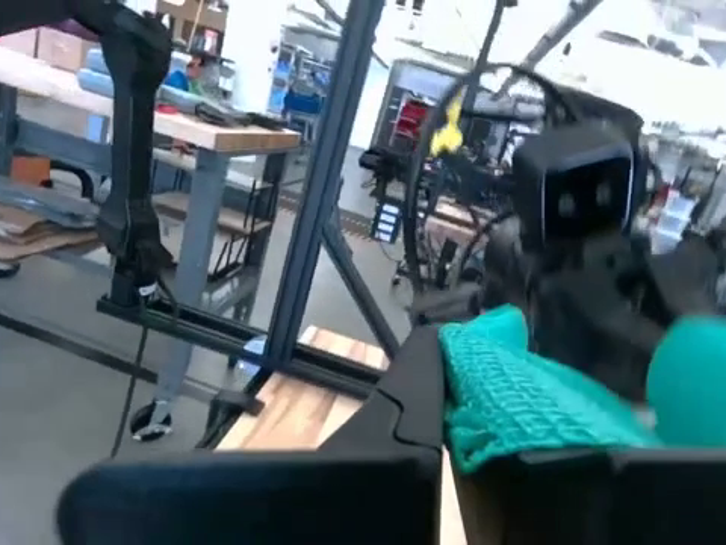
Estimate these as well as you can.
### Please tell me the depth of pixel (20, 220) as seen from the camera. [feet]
About 5.5 ft.

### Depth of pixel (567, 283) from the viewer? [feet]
About 0.6 ft.

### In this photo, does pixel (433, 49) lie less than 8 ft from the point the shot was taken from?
Nope.

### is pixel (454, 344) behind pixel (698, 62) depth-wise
Nope.

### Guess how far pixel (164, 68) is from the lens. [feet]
About 2.1 ft.

